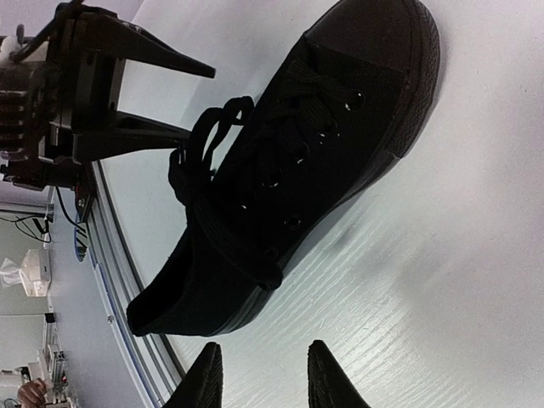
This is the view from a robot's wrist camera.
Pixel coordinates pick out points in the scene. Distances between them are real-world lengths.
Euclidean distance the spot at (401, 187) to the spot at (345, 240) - 4.3 centimeters.
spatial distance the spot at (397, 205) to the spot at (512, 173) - 6.3 centimeters.
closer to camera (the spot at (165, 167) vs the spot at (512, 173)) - The spot at (512, 173).
